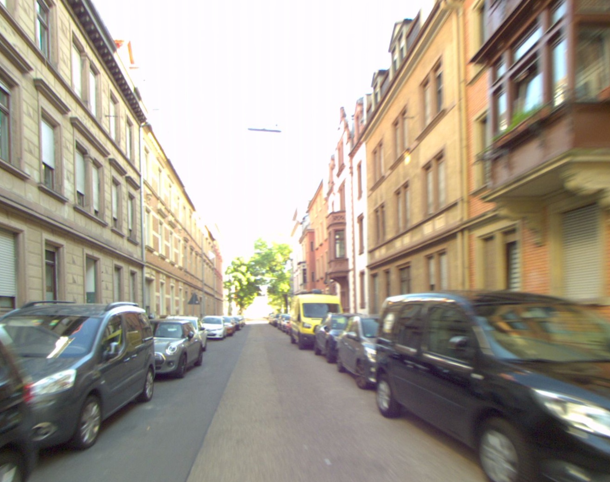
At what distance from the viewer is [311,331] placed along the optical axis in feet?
54.9

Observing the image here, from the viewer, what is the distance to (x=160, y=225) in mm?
25732

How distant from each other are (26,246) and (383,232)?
16.3 m

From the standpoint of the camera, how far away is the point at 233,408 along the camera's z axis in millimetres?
7006

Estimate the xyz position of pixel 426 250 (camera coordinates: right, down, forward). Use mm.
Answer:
(4547, 432, 16256)

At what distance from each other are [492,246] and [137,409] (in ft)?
33.1

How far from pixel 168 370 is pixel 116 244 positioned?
909cm

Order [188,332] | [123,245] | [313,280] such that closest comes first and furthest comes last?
[188,332], [123,245], [313,280]

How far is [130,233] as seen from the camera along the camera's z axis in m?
19.8

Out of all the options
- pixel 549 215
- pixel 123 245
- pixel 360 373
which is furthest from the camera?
pixel 123 245

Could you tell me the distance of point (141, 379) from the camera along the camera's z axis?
22.0 feet

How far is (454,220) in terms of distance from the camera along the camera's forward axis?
1410 centimetres

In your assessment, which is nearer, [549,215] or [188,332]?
[549,215]

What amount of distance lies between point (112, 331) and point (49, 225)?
662 centimetres

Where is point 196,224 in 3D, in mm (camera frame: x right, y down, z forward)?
(-10564, -1434, 41303)

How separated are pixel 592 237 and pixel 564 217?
0.85 metres

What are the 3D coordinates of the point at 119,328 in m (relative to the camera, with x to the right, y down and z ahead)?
(-2.84, 1.33, 6.19)

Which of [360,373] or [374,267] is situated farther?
[374,267]

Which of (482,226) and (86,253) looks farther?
(86,253)

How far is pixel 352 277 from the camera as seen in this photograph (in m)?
28.0

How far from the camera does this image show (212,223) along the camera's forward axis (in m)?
55.5

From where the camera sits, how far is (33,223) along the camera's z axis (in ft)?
35.3

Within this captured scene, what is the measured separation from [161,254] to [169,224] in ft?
9.04
